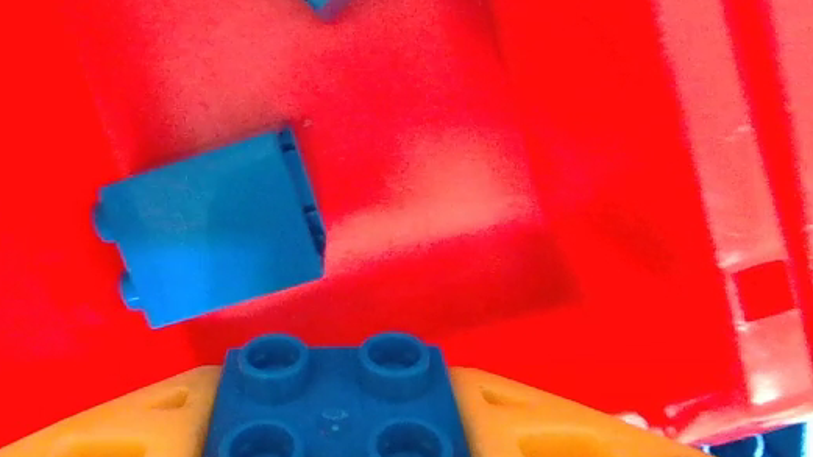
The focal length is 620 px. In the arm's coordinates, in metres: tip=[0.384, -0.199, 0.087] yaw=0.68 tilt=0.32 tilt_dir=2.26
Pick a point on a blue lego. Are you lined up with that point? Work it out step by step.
Blue lego: pixel (334, 448)
Spot straight below the gripper: (336, 280)
Offset right in the picture ≈ 0.000 m
Offset up in the picture ≈ 0.009 m, ignoring height (the point only appears below the landing spot because of the viewpoint)
Picture right, in the arm's axes = (cos(yaw), sin(yaw)) = (cos(0.68), sin(0.68)) = (0.778, 0.629)
Picture up, in the arm's axes = (-sin(yaw), cos(yaw)) = (-0.629, 0.778)
Move = offset right × picture right + offset up × picture up = 0.000 × (0.778, 0.629) + 0.009 × (-0.629, 0.778) = (-0.006, 0.007) m
Target = tip + move = (0.384, -0.199) + (-0.006, 0.007) = (0.378, -0.192) m
Length of the move = √((-0.006)² + 0.007²) = 0.009 m
Lined up (within 0.02 m)? 0.009 < 0.02, so yes
